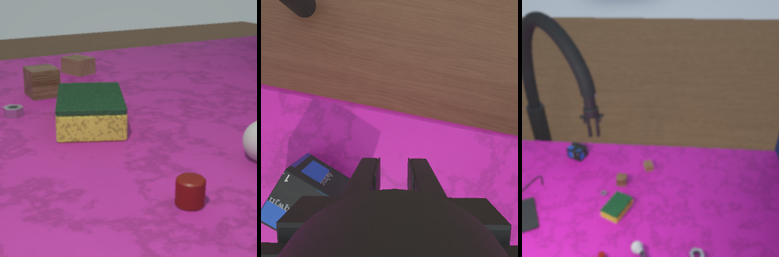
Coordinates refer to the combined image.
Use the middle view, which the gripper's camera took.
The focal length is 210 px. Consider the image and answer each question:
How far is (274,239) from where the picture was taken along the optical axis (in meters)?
0.242

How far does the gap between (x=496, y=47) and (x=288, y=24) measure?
0.790 m

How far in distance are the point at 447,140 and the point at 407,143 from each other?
0.041 meters

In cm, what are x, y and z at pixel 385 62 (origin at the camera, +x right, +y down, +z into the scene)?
(-1.4, -25.4, 82.7)

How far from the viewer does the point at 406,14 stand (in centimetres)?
79.7

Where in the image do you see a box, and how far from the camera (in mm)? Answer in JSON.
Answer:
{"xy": [299, 184], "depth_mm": 178}

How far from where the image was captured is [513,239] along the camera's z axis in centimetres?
24.0

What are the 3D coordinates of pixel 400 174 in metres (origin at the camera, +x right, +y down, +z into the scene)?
(0.012, 0.049, 0.228)

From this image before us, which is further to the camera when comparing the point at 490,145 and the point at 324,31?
the point at 324,31

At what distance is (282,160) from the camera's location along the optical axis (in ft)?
0.742

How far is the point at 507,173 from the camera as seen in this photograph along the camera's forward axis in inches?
8.93

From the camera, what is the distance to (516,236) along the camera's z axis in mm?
239

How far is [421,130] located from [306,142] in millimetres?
119

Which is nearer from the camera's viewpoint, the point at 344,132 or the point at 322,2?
the point at 344,132

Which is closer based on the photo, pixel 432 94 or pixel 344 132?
pixel 344 132

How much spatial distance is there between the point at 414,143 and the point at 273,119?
14.5cm

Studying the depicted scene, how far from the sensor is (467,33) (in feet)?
2.644

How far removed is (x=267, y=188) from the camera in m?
0.231
